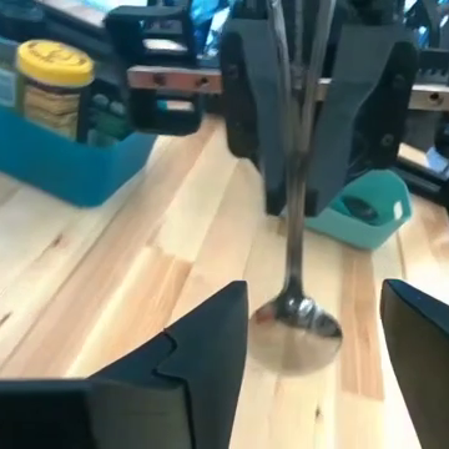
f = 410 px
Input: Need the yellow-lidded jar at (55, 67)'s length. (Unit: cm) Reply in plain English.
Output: Lengthwise, the yellow-lidded jar at (55, 67) comes in at around 6 centimeters.
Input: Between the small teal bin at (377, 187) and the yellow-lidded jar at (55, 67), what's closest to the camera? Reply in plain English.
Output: The small teal bin at (377, 187) and the yellow-lidded jar at (55, 67) differ in depth, and the closer of them is the yellow-lidded jar.
